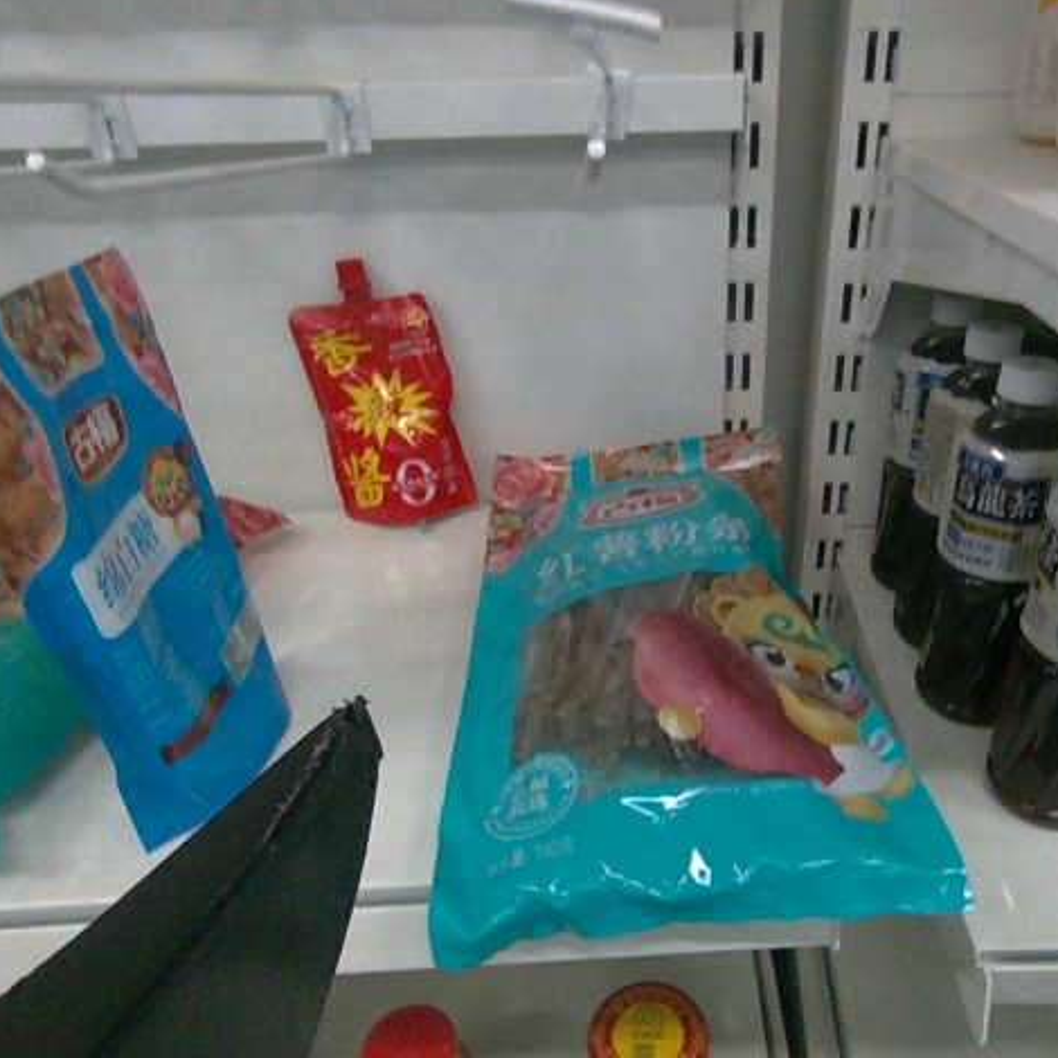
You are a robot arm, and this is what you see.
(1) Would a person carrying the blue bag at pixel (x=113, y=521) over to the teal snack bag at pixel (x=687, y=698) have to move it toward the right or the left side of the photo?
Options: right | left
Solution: right
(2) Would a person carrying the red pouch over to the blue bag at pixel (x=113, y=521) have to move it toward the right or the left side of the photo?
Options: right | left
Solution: left
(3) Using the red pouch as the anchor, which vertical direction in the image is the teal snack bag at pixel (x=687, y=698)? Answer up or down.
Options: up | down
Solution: down
